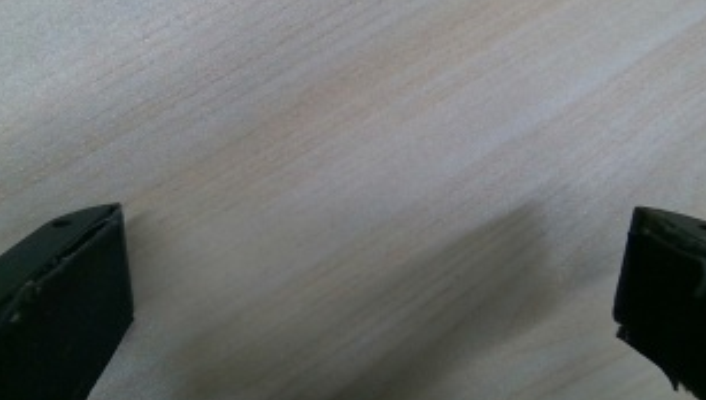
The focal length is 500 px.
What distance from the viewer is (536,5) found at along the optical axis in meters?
0.108

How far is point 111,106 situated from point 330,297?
0.190 ft

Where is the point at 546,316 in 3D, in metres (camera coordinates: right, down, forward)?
(0.042, 0.025, 0.112)

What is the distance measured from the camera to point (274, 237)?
0.101 metres

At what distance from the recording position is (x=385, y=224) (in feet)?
0.344

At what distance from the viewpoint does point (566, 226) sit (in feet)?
0.365

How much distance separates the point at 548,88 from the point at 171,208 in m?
0.083

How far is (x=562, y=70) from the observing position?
10.9 centimetres

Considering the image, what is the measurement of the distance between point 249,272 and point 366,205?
0.091 ft

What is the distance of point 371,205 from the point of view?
10.4 centimetres

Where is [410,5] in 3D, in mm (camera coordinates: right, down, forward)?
(12, -40, 103)

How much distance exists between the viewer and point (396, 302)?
4.18 inches

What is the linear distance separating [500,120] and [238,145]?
5.5cm

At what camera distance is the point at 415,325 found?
0.351 ft

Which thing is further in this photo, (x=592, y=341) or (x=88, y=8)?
(x=592, y=341)

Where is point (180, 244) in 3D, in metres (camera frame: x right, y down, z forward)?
(-0.035, 0.009, 0.098)

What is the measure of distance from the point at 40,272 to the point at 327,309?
0.184ft

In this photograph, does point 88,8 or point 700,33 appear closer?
point 88,8

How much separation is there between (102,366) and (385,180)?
0.203 ft

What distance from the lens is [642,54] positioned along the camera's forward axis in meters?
0.112
